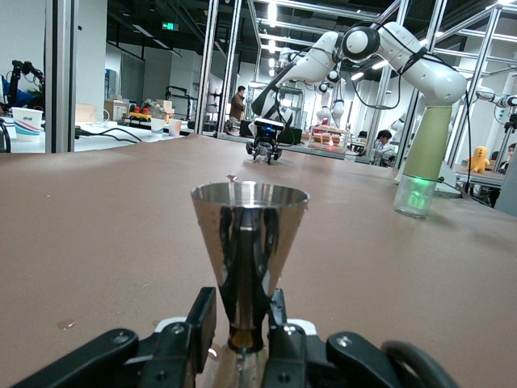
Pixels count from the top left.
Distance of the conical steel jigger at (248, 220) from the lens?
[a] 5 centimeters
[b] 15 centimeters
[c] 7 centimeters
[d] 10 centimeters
d

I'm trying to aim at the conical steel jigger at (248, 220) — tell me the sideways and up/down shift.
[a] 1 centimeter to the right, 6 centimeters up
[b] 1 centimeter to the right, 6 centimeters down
a

